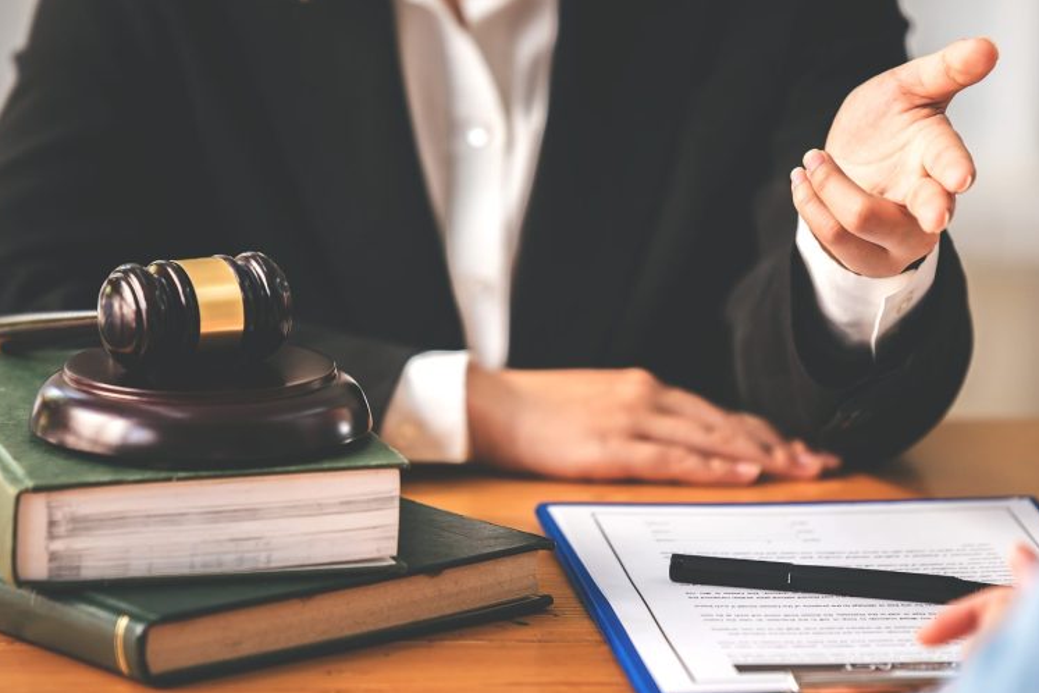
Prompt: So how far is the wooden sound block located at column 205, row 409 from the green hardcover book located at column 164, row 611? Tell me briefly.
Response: About 0.08m, straight-line.

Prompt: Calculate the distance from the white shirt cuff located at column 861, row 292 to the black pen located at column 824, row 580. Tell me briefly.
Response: Looks like 0.29m.

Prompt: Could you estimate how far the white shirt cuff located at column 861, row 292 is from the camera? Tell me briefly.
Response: About 1.17m.

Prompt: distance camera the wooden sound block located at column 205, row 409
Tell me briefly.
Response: Maybe 0.86m.

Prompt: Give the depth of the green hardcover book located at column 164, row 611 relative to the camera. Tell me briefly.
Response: 0.83m or so.

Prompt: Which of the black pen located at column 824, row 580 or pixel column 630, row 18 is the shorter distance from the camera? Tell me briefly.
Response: the black pen located at column 824, row 580

